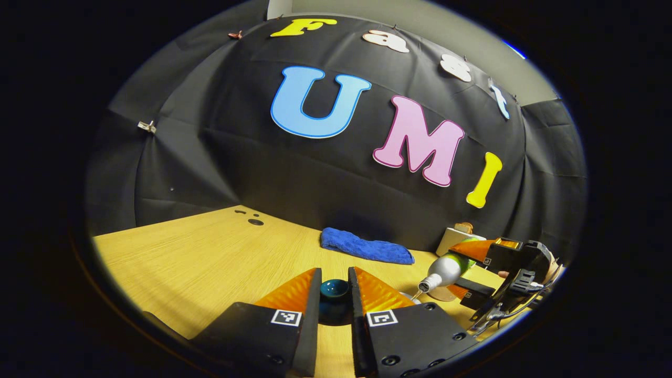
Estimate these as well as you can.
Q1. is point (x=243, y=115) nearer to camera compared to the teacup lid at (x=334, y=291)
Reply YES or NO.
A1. NO

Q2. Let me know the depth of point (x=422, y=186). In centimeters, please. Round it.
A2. ~67 centimeters

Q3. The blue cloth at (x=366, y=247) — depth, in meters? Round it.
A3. ~0.58 meters

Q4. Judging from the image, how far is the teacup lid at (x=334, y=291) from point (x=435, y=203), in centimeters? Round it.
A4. ~73 centimeters

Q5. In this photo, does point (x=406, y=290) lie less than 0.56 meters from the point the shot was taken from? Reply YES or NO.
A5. YES

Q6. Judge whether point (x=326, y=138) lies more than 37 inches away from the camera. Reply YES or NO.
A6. NO

